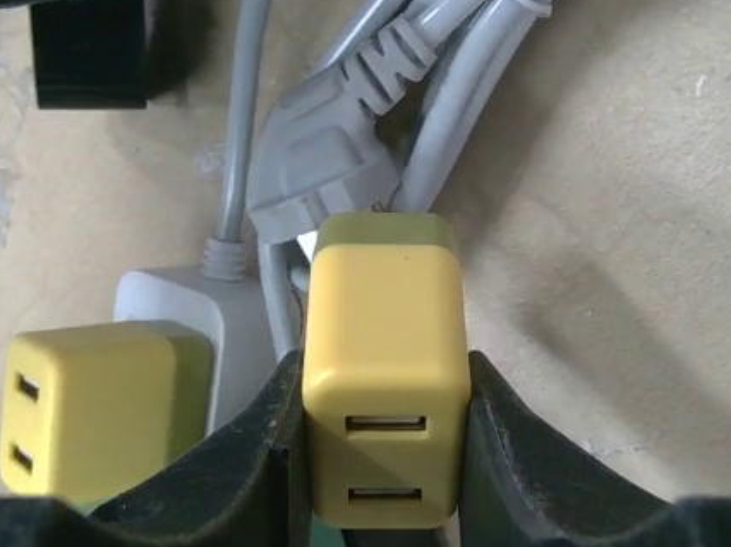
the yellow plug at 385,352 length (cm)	5.3
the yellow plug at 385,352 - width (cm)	2.5
